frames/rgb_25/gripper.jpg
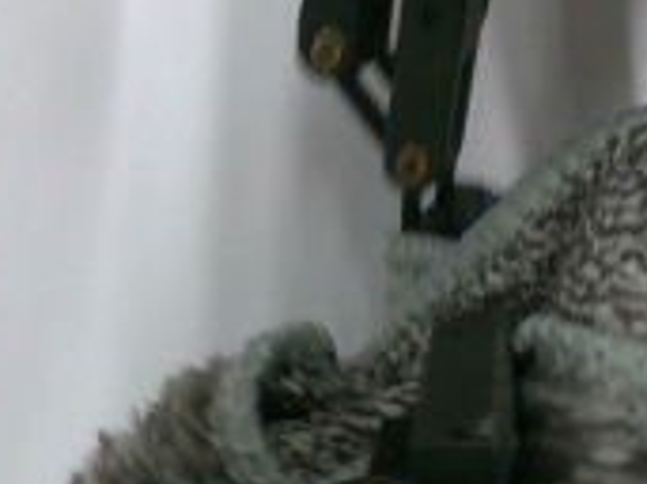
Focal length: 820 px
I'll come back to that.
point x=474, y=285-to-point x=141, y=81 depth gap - 0.115 m
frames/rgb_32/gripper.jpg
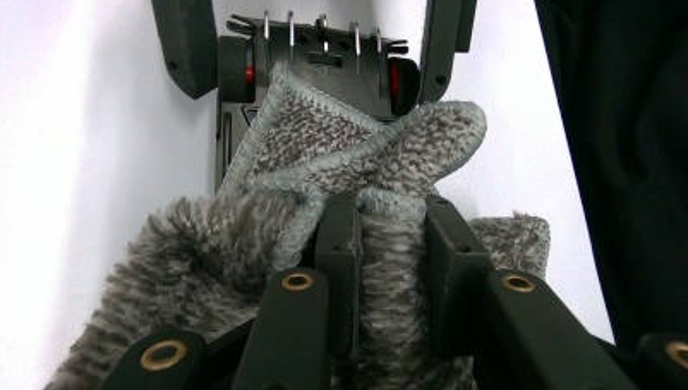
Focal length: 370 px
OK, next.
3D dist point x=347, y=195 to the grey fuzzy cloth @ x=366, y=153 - 0.013 m
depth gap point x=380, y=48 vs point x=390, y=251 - 0.056 m
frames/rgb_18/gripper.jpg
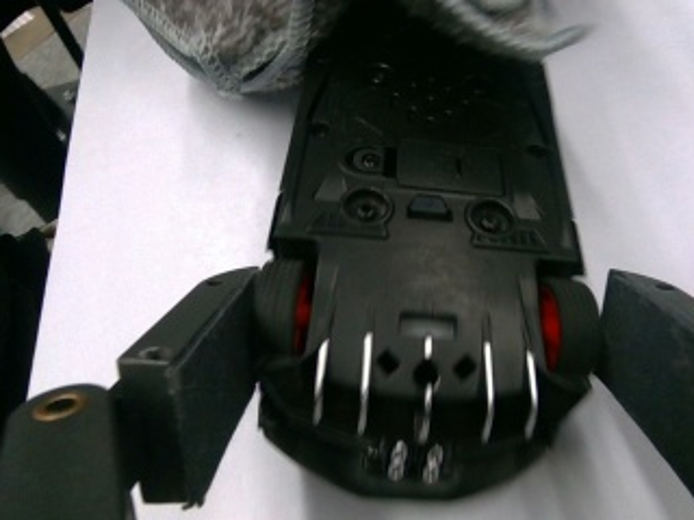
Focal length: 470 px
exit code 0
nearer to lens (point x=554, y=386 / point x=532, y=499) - Point x=554, y=386
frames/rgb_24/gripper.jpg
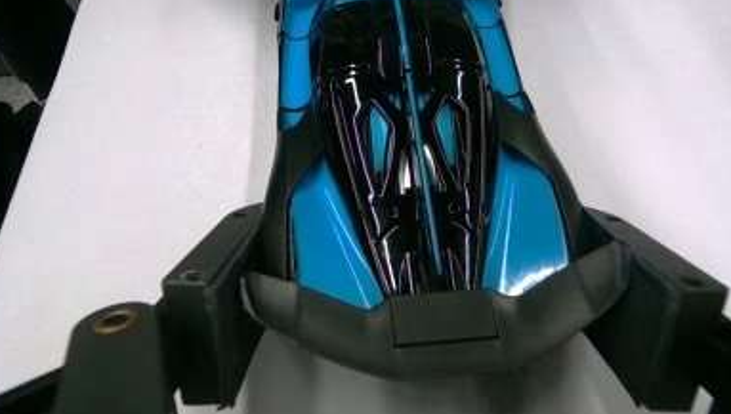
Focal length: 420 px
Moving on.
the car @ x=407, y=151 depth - 0.077 m
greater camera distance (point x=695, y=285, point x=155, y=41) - Point x=155, y=41
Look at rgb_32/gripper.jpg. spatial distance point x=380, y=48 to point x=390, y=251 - 0.086 m
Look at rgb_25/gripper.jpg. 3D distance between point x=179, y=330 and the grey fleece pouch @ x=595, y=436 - 0.131 m
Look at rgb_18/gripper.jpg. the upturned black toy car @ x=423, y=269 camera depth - 0.086 m
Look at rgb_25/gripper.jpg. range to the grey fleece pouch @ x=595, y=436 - 0.083 m
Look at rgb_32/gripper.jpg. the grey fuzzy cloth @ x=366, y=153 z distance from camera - 0.095 m
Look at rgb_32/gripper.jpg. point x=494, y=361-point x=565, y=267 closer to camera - Point x=494, y=361
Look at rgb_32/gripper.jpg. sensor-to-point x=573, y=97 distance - 0.261 m
